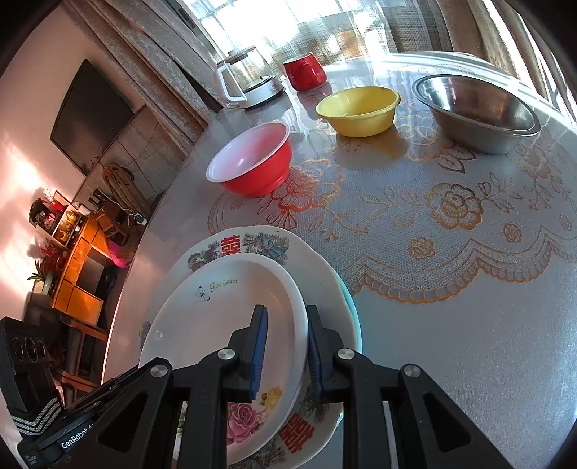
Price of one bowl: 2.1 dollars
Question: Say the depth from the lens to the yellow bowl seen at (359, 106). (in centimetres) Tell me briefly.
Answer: 25.8 cm.

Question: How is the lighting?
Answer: Daylight comes through the curtained window at the top, making the table surface shine.

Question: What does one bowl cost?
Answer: One bowl costs 2.1 dollars.

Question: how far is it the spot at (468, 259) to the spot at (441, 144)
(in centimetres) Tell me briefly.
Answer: I'd say 14.7 cm.

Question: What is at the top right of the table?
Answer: It is a shiny metal bowl.

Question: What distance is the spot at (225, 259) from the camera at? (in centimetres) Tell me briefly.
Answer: Somewhere near 16.4 cm.

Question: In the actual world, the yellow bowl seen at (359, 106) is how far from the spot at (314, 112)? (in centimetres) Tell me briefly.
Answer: 9.8 cm or so.

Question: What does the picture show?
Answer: A black gripper holds a white floral dish over patterned plates on a table with several bowls, a red mug and a glass kettle or pot, in a furnished room.

